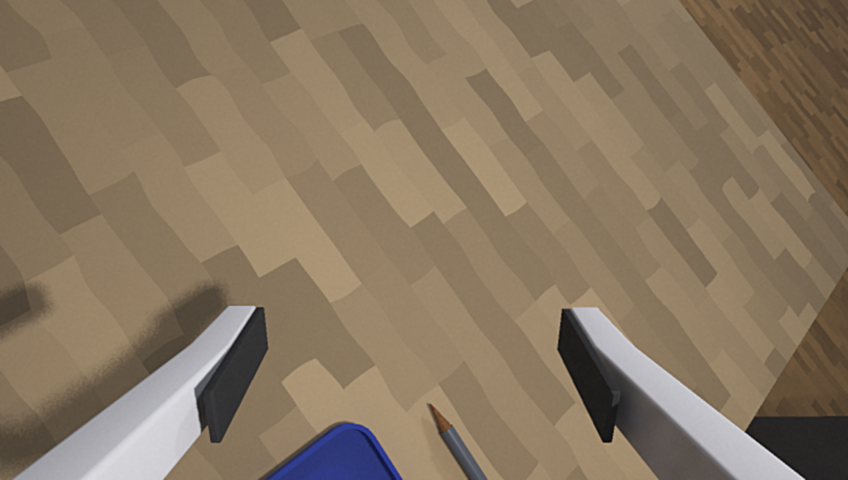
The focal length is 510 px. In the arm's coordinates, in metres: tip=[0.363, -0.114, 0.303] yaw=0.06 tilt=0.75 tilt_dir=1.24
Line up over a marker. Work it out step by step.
Marker: at (458, 447)
Going straight down, the gripper lands at: (281, 389)
Gap right in the image ≈ 0.141 m
Gap up in the image ≈ -0.043 m
Image right, in the arm's axes = (cos(yaw), sin(yaw)) = (cos(0.06), sin(0.06)) = (0.998, 0.060)
Image up, in the arm's axes = (-sin(yaw), cos(yaw)) = (-0.060, 0.998)
Move = gap right × image right + gap up × image up = 0.141 × (0.998, 0.060) + (-0.043) × (-0.060, 0.998) = (0.143, -0.034) m
Target = tip + move = (0.363, -0.114) + (0.143, -0.034) = (0.506, -0.148) m
Distance to move = √(0.143² + (-0.034)²) = 0.147 m
Lined up already (within 0.02 m)? 0.147 ≥ 0.02, so no
